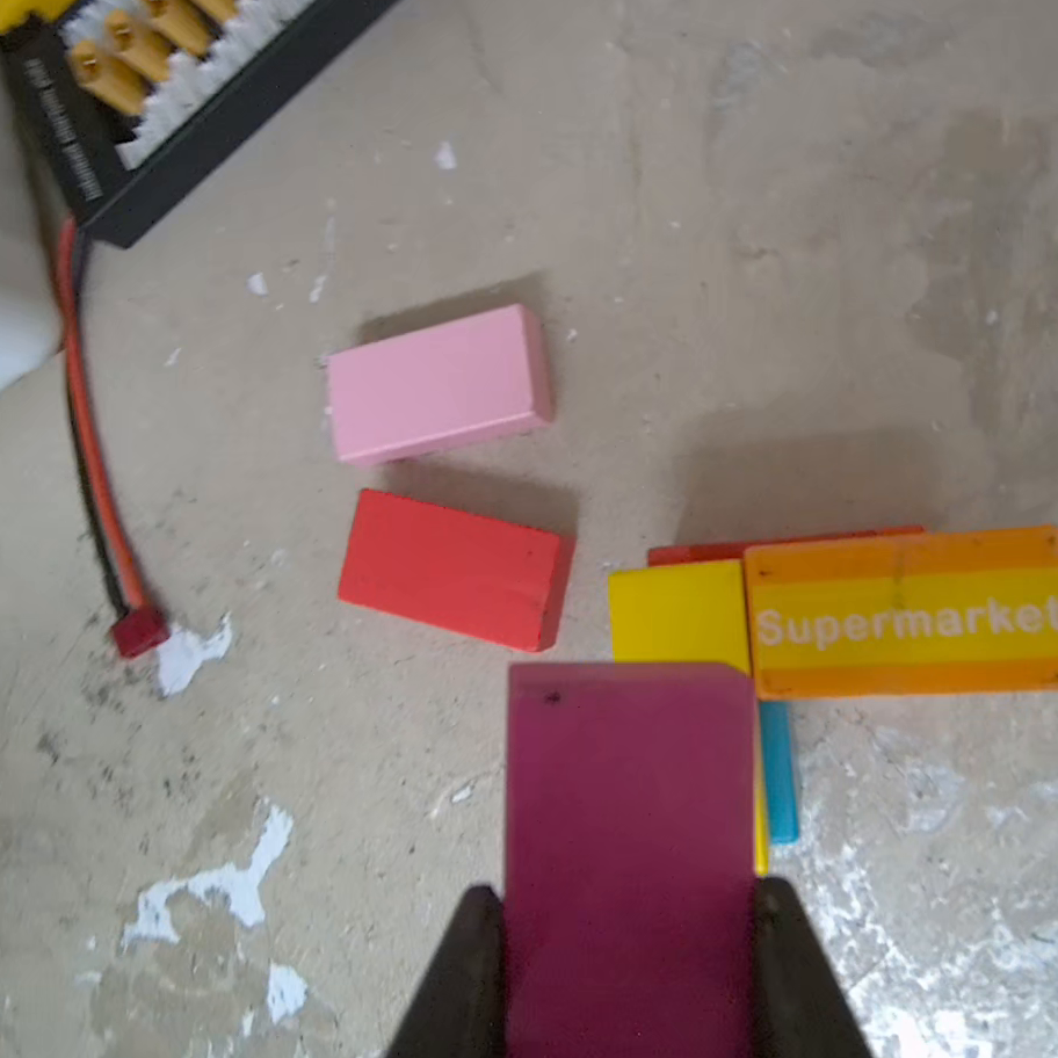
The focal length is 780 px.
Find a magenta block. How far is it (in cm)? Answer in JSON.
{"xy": [433, 389], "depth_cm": 21.3}
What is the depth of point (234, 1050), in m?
0.230
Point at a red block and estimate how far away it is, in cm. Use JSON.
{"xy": [464, 572], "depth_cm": 20.7}
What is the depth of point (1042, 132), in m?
0.191
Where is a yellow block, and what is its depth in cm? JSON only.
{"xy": [889, 616], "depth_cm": 15.0}
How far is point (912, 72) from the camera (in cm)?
20.1
